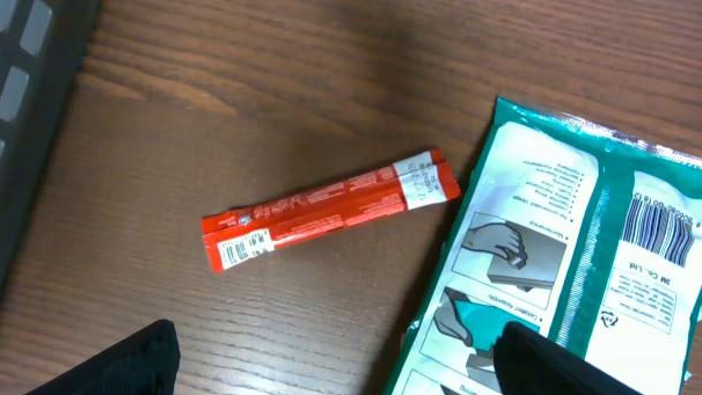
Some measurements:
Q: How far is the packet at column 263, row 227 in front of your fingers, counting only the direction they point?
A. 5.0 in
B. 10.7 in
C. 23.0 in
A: A
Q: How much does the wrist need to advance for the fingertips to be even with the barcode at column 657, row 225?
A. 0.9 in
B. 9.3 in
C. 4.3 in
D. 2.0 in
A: C
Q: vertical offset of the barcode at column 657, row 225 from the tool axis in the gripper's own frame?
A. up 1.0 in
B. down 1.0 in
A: B
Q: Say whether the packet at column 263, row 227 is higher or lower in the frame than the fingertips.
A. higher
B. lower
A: A
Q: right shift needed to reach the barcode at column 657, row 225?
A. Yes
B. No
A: A
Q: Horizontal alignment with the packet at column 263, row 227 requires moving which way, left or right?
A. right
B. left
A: B
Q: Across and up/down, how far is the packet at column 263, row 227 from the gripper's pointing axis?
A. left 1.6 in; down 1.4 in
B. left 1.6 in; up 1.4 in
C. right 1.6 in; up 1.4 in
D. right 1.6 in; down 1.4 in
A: A
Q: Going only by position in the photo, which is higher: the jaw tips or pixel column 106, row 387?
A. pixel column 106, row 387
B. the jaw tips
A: B
